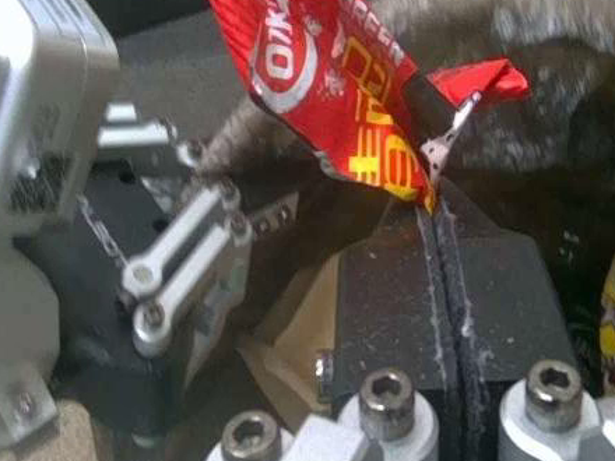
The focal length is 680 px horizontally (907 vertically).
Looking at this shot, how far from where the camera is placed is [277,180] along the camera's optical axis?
27.0 cm

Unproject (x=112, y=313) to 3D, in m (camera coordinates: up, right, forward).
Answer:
(-0.018, -0.054, 0.198)

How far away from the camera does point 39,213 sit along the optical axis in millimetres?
176

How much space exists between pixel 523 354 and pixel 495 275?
1.6 centimetres

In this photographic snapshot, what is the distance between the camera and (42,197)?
0.577 ft

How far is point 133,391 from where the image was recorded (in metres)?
0.198

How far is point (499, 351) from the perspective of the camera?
97 millimetres

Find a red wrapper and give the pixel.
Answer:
(310, 67)

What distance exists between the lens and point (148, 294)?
0.656 feet

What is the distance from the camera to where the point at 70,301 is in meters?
0.194

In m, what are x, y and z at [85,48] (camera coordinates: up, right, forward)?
(0.032, -0.051, 0.161)

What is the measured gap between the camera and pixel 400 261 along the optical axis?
0.119 m
